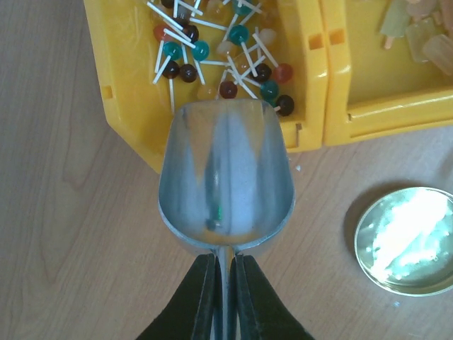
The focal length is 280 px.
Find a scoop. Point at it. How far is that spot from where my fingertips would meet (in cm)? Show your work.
Where the fingertips would meet: pixel (225, 271), depth ≈ 9.5 cm
Scoop: pixel (227, 187), depth ≈ 11.4 cm
Ahead = object depth − fingertip depth = 11.4 − 9.5 = 1.9 cm
Right of the fingertips ≈ 0.1 cm
Down from the fingertips ≈ -2.8 cm
Straight-line distance = √(ahead² + right² + down²) = √(1.9² + 0.1² + (-2.8)²) = 3.4 cm
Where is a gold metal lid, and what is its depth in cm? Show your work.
Location: (403, 242)
Edges: (403, 189), (403, 294)
Size in pixels = 294 − 189 = 105 px
Real size ≈ 8.4 cm
Distance = focal length × real size / size in pixels = 280 × 8.4 / 105 = 22.4 cm
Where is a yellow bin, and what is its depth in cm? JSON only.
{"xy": [137, 109], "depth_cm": 17.9}
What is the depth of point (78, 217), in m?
0.260
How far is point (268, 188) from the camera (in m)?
0.115
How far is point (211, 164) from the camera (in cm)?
12.0
